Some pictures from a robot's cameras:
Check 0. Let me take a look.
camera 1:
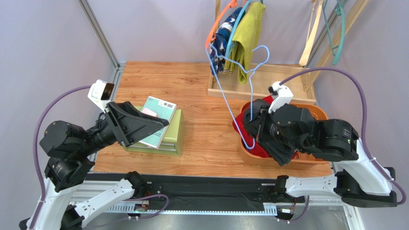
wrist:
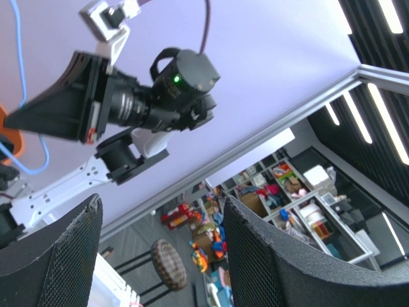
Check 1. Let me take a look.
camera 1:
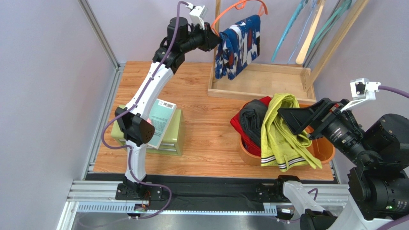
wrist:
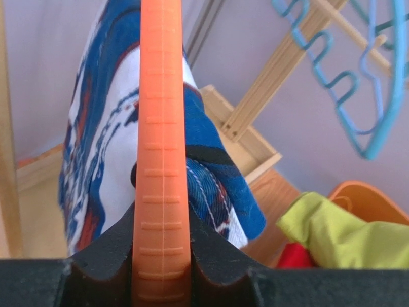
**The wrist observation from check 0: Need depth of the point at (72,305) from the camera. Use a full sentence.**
The camera sees the point at (72,305) at a depth of 9.4 cm.

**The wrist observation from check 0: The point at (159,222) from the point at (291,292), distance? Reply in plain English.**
Straight-line distance, the point at (159,222) to the point at (291,292): 416.3 cm.

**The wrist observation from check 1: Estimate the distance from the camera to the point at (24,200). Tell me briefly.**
The scene depth at the point at (24,200) is 50.2 cm.

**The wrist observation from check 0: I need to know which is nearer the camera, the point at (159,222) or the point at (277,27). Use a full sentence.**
Of the point at (159,222) and the point at (277,27), the shallower in depth is the point at (277,27).

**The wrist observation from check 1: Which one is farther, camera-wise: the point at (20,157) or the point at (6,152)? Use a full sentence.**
For the point at (20,157) versus the point at (6,152), the deeper object is the point at (20,157).

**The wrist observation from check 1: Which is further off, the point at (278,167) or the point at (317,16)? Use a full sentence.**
Of the point at (278,167) and the point at (317,16), the more remote from the camera is the point at (278,167).

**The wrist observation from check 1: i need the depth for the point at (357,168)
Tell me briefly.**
The point at (357,168) is at a depth of 70.4 cm.

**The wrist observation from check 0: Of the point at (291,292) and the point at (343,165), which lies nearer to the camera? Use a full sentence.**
In the depth comparison of the point at (291,292) and the point at (343,165), the closer one is the point at (291,292).

